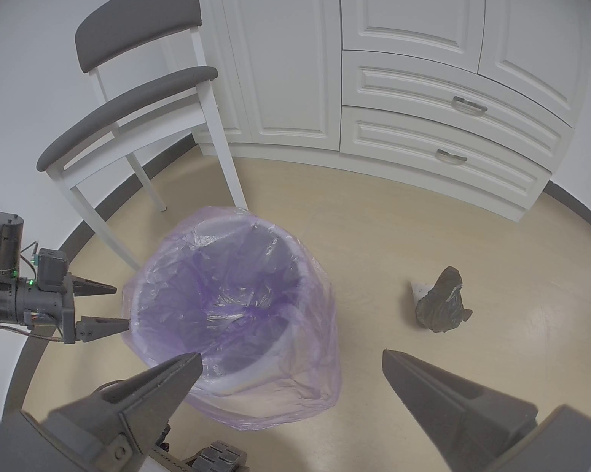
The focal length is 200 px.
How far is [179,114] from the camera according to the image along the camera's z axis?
279 mm

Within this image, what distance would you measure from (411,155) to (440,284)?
52.2 centimetres

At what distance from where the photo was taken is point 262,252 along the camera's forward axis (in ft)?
0.862

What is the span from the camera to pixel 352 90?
55.4 centimetres

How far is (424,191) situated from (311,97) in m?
0.544

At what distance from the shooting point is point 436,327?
10.82 inches

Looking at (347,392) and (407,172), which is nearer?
(347,392)

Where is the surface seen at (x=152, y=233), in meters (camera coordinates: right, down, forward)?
(-0.548, -0.022, 0.654)

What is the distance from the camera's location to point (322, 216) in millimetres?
628

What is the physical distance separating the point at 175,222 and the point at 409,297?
0.804 metres

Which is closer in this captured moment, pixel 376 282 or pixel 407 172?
pixel 376 282

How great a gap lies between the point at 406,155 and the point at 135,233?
1.083 m

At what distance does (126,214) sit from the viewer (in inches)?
30.83

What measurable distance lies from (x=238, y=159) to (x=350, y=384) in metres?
1.028

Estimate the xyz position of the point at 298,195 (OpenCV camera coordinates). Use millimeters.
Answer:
(12, -147, 713)

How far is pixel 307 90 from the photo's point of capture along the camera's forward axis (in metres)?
0.614

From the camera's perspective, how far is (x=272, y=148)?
86.7 cm

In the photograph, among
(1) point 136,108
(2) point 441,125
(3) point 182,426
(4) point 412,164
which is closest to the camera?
(1) point 136,108

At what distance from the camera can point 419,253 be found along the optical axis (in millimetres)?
500

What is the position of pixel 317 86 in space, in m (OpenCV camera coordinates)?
(0.079, -0.511, 0.591)

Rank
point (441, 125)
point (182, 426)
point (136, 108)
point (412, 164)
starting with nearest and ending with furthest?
1. point (136, 108)
2. point (182, 426)
3. point (441, 125)
4. point (412, 164)

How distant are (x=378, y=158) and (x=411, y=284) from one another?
0.487 m

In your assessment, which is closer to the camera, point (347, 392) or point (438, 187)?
point (347, 392)
